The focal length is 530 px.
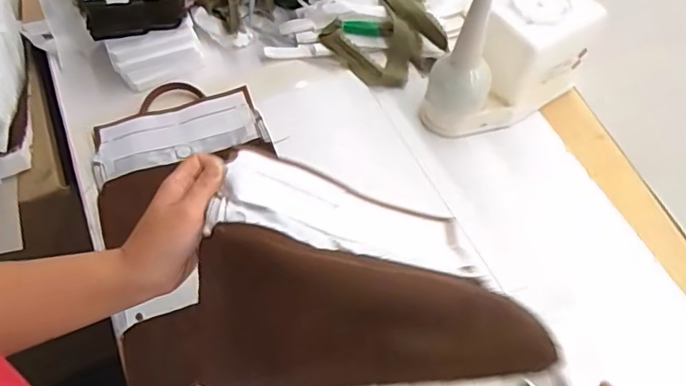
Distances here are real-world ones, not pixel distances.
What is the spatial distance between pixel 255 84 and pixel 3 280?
566 mm

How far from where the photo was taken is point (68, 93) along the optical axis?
851mm

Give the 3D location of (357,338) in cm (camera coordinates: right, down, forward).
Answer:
(0.9, 9.7, 36.1)

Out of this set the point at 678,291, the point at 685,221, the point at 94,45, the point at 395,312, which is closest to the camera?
the point at 395,312

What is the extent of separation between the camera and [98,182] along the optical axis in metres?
0.741

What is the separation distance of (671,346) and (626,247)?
0.431 feet

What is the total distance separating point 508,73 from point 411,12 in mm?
228

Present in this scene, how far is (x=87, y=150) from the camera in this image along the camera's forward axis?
0.776 m

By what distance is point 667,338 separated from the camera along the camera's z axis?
0.690 m

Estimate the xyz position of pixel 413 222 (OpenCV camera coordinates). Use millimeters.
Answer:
(68, 28, 524)

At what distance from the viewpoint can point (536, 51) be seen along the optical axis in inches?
28.49

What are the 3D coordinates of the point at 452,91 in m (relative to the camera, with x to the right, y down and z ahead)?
(0.159, -0.148, 0.774)

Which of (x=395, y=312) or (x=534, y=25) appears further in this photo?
(x=534, y=25)

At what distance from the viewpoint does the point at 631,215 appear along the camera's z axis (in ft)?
2.540

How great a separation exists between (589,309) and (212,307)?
556mm

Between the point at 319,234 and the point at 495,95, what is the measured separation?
46.7 centimetres

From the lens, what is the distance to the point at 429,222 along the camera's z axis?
1.741 feet

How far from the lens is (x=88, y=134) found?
0.792 metres

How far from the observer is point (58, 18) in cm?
90.7

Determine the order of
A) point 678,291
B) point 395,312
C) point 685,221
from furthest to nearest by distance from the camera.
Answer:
1. point 685,221
2. point 678,291
3. point 395,312

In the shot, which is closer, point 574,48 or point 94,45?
point 574,48

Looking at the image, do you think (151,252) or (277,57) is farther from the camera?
(277,57)

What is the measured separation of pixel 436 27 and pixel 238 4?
0.335 metres
